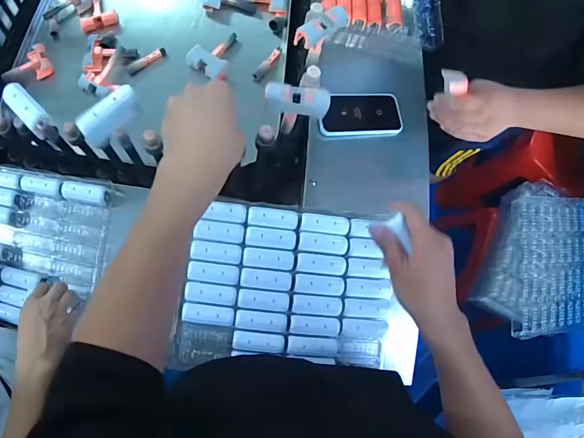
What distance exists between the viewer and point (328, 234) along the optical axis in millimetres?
656

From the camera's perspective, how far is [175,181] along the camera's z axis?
337mm

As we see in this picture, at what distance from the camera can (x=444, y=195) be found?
1.62m

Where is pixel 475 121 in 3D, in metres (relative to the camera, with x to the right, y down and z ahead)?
(0.278, -0.137, 0.572)

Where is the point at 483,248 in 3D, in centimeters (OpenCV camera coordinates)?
(56.6, 9.6, 113.7)

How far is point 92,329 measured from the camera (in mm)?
310

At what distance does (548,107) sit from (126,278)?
0.64 m

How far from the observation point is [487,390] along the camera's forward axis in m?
0.39

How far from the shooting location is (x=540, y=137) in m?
1.17

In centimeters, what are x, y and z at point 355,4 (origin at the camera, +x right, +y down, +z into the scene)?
(14.2, -43.1, 76.8)

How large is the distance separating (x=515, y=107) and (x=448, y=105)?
0.12 meters

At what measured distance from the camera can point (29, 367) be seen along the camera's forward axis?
40.7cm

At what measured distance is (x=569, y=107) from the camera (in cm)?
55.0

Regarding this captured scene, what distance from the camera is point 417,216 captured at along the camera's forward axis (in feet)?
1.40
